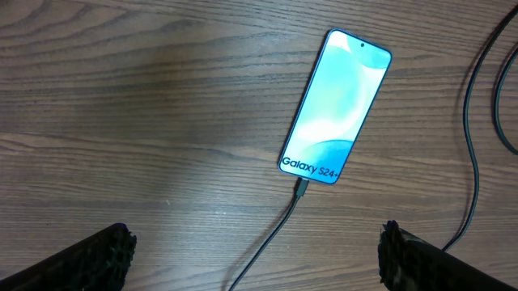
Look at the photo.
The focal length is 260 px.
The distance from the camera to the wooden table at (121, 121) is 26.6 cm.
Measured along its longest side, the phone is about 16.1 cm.
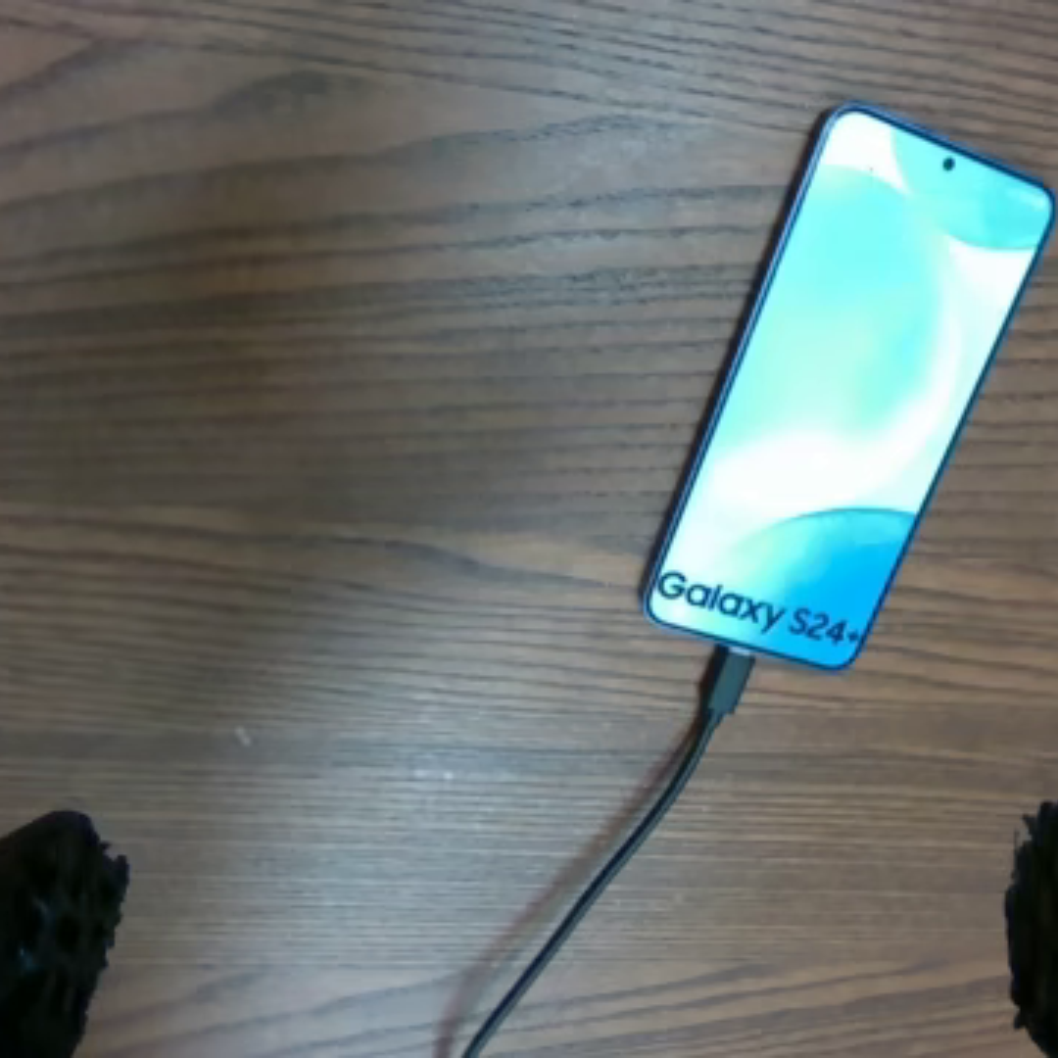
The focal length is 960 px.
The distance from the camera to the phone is 28.6 cm.
